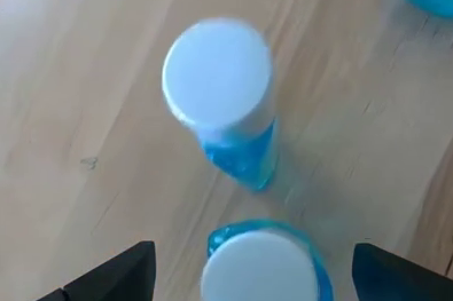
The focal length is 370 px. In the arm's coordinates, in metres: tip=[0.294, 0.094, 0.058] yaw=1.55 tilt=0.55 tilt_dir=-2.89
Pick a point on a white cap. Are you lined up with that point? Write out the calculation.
White cap: at (216, 71)
Where the gripper would land: (254, 266)
Gap right in the picture ≈ -0.004 m
Gap up in the picture ≈ 0.040 m
Picture right, in the arm's axes = (cos(yaw), sin(yaw)) = (cos(1.55), sin(1.55)) = (0.021, 1.000)
Picture up, in the arm's axes = (-sin(yaw), cos(yaw)) = (-1.000, 0.021)
Move = gap right × picture right + gap up × picture up = -0.004 × (0.021, 1.000) + 0.040 × (-1.000, 0.021) = (-0.040, -0.003) m
Goal = tip + move = (0.294, 0.094) + (-0.040, -0.003) = (0.254, 0.091) m
Distance to move = √((-0.040)² + (-0.003)²) = 0.040 m
Lined up (within 0.02 m)? 0.040 ≥ 0.02, so no
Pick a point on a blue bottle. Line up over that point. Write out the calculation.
Blue bottle: at (448, 9)
Where the gripper would land: (254, 266)
Gap right in the picture ≈ 0.077 m
Gap up in the picture ≈ 0.101 m
Picture right, in the arm's axes = (cos(yaw), sin(yaw)) = (cos(1.55), sin(1.55)) = (0.021, 1.000)
Picture up, in the arm's axes = (-sin(yaw), cos(yaw)) = (-1.000, 0.021)
Move = gap right × picture right + gap up × picture up = 0.077 × (0.021, 1.000) + 0.101 × (-1.000, 0.021) = (-0.099, 0.079) m
Goal = tip + move = (0.294, 0.094) + (-0.099, 0.079) = (0.195, 0.173) m
Distance to move = √((-0.099)² + 0.079²) = 0.127 m
Lined up before the move (within 0.02 m)? 0.127 ≥ 0.02, so no
